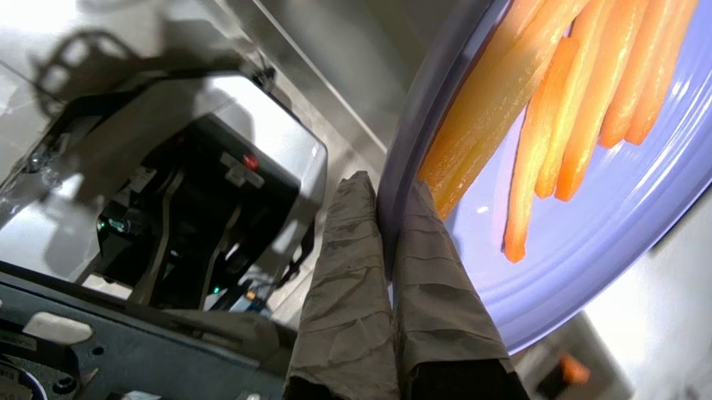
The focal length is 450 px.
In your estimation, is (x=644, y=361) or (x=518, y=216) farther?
(x=644, y=361)

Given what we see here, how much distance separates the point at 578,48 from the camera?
0.136m

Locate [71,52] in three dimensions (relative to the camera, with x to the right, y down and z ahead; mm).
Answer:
(-560, -290, 858)

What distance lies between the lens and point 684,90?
0.614 ft

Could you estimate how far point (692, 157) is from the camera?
0.663 ft

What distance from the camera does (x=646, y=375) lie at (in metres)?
0.746

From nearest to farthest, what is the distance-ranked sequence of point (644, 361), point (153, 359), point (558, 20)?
point (558, 20)
point (153, 359)
point (644, 361)

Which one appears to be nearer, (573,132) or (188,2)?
(573,132)

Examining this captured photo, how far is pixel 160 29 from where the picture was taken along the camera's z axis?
3.008 ft

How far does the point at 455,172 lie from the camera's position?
13.0 centimetres

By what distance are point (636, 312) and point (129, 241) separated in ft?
3.085

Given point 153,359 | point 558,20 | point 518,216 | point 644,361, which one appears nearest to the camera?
point 558,20

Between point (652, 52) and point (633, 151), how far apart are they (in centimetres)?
6.0

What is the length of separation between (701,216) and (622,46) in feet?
1.745

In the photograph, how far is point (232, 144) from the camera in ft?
2.787

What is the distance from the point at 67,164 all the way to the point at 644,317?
2.986ft

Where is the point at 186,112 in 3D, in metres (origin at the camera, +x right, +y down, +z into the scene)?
(-0.301, -0.154, 0.780)

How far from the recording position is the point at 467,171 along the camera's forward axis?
0.431ft

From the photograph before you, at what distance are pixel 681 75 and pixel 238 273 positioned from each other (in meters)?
0.922

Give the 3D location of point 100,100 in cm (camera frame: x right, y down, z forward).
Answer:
(-42.7, -16.7, 72.9)

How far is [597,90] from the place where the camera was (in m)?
0.147

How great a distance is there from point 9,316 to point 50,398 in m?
0.060
